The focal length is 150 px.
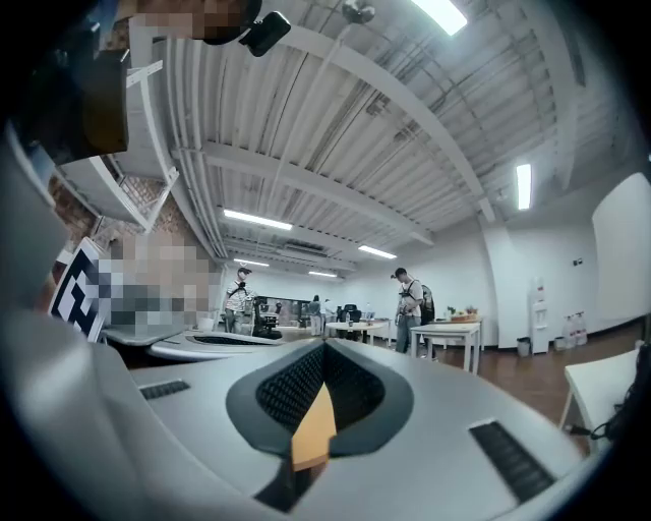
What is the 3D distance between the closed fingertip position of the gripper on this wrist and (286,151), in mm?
1882

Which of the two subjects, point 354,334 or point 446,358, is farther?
point 354,334

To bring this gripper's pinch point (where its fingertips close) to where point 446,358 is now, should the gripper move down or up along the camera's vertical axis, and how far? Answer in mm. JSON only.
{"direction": "down", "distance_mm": 1790}

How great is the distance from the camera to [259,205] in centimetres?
288.1

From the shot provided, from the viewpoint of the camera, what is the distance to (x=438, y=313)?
3.03 m

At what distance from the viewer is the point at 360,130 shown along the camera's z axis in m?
1.47

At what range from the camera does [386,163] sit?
1.87 metres

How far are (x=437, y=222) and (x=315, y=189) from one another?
2915 millimetres

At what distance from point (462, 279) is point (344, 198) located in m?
3.09

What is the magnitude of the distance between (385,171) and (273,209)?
2.23 meters

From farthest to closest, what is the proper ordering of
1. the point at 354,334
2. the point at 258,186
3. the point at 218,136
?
the point at 354,334
the point at 258,186
the point at 218,136

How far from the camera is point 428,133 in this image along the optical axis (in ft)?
3.62

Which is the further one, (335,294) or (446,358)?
(335,294)

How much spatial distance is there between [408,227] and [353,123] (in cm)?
232.9

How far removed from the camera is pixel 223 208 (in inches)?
113.88

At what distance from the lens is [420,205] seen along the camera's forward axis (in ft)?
8.57

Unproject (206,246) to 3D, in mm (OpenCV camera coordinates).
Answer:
(-3034, -340, 3445)

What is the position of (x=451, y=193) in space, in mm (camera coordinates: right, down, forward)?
(2294, -1188, 2173)

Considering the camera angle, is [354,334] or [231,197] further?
[354,334]

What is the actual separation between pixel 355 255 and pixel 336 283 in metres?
1.24

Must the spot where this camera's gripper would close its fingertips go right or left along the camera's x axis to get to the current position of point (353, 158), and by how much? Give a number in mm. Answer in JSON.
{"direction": "right", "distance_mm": 415}

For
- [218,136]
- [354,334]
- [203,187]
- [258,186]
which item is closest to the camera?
[218,136]

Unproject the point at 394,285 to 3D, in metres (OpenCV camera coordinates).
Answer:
(2.105, 0.765, 4.315)

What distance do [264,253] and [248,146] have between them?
3.22m

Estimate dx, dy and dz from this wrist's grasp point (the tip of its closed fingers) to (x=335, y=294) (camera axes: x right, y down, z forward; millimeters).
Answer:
(420, 1186, 5268)

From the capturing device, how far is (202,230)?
3032 mm

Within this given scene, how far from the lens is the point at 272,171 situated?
1807mm
